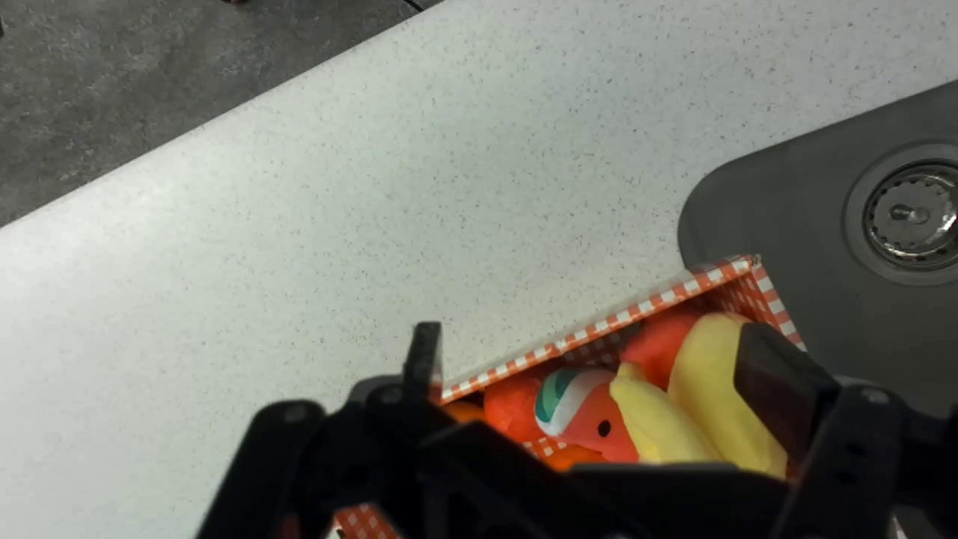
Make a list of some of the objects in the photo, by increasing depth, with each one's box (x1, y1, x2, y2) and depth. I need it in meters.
yellow plush banana: [609, 363, 719, 463], 0.226 m
yellow plush banana: [668, 313, 787, 478], 0.237 m
red checkered box: [336, 256, 804, 539], 0.244 m
orange plush toy: [620, 305, 702, 390], 0.280 m
metal sink strainer: [843, 142, 958, 286], 0.298 m
gray sink: [679, 82, 958, 415], 0.304 m

